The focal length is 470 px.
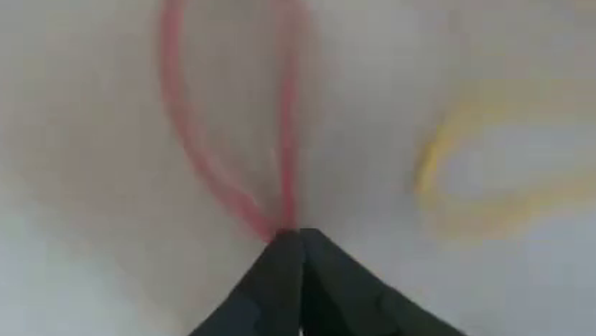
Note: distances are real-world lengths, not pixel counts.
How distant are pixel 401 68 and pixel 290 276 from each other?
0.05 meters

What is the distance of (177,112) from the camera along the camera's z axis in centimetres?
10.1

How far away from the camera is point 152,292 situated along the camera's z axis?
0.382ft

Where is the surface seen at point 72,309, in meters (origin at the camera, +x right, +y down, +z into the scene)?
(-0.059, 0.037, 0.115)

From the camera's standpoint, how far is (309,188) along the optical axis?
0.364 ft

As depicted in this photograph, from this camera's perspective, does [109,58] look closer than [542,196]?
Yes

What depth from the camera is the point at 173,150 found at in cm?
10.3

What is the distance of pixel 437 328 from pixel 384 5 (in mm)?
64

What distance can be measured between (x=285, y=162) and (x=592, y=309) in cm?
9.5

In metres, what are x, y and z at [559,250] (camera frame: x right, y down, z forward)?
(0.066, 0.021, 0.126)

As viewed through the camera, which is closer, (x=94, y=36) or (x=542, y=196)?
(x=94, y=36)

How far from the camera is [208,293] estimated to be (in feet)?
0.39

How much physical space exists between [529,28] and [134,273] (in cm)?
10.6

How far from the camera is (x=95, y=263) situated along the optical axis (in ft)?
0.37

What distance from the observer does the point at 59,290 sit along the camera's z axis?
11.3 centimetres

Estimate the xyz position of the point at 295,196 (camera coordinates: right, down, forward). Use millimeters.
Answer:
(-1, 7, 111)

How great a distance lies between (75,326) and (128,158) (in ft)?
0.17

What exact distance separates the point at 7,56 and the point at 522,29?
10.8 centimetres

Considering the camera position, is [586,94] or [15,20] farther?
[586,94]

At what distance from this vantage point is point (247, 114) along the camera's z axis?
0.10 meters

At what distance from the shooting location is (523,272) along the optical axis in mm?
127
